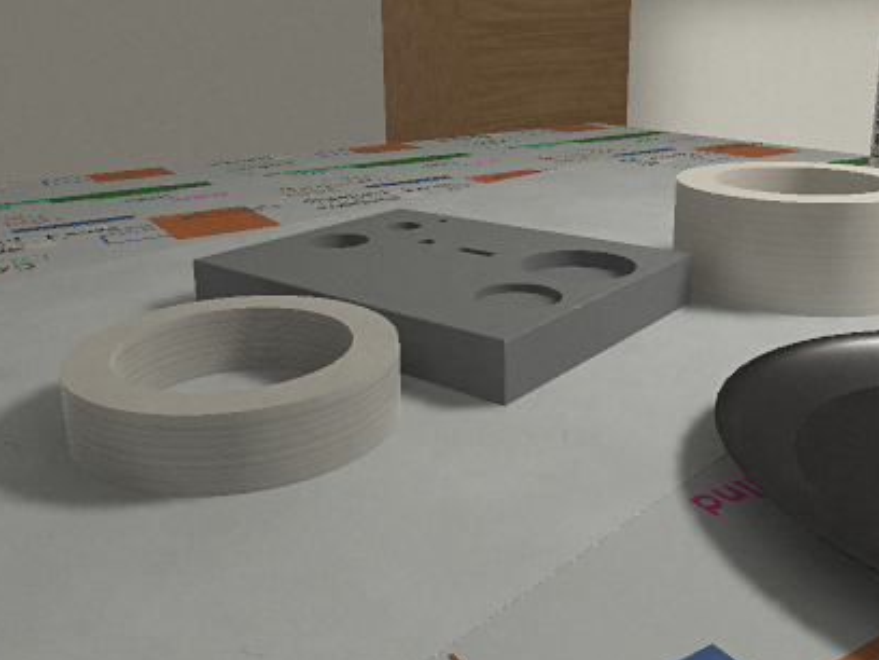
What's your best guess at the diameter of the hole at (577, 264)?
4.8 centimeters

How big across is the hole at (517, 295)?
3.3 centimeters

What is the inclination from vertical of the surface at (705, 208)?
0 deg

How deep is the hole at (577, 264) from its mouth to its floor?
0.8 centimeters

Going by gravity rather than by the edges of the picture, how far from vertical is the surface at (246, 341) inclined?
0 deg

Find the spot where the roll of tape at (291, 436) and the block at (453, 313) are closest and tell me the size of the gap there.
0.5 centimeters

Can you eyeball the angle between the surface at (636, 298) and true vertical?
0 deg

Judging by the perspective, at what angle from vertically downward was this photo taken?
70 deg

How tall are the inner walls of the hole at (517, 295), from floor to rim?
0.4 centimeters

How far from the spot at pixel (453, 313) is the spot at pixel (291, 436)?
8.9 centimeters

